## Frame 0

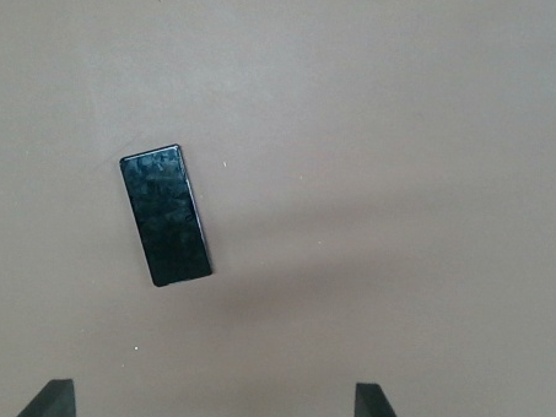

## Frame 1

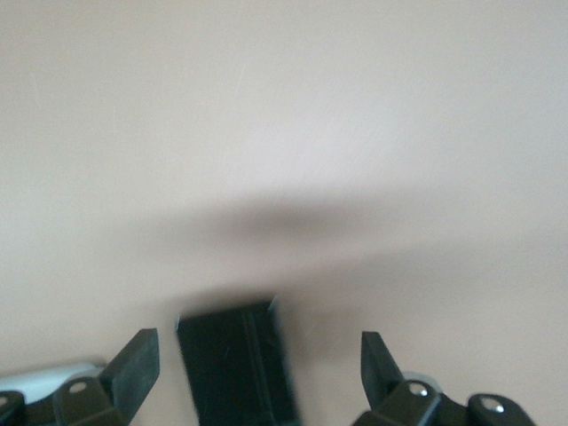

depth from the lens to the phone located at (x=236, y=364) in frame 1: 23.3 centimeters
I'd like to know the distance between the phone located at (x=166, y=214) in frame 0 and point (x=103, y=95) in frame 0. 15.2 centimeters
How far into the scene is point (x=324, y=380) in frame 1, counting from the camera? 24.2 centimeters
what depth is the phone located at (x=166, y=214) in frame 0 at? 54.5 centimeters
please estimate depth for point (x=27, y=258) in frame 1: 24.3 centimeters
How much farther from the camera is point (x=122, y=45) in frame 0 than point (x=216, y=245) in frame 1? 28.5 centimeters
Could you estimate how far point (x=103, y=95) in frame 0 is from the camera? 52.9 centimeters
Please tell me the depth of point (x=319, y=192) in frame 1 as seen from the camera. 23.4 centimeters
